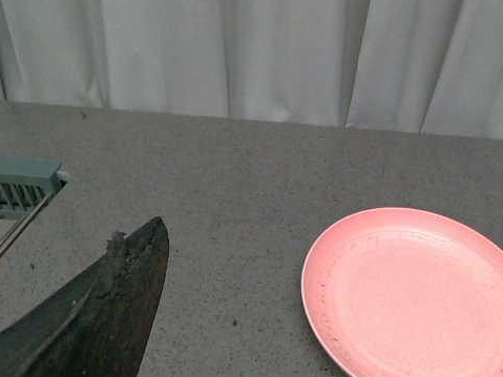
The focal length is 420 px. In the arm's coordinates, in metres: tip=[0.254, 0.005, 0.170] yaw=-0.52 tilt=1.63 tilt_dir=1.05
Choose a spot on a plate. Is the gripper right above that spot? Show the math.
Plate: pixel (417, 301)
Spot straight below the gripper: below the image
Error right in the image ≈ 0.115 m
Error up in the image ≈ 0.222 m
Image right, in the arm's axes = (cos(yaw), sin(yaw)) = (cos(-0.52), sin(-0.52)) = (0.868, -0.497)
Image up, in the arm's axes = (-sin(yaw), cos(yaw)) = (0.497, 0.868)
Move = error right × image right + error up × image up = 0.115 × (0.868, -0.497) + 0.222 × (0.497, 0.868) = (0.210, 0.136) m
Goal = tip + move = (0.254, 0.005) + (0.210, 0.136) = (0.464, 0.141) m
Distance to move = √(0.210² + 0.136²) = 0.250 m
Lined up (within 0.02 m)? 0.250 ≥ 0.02, so no
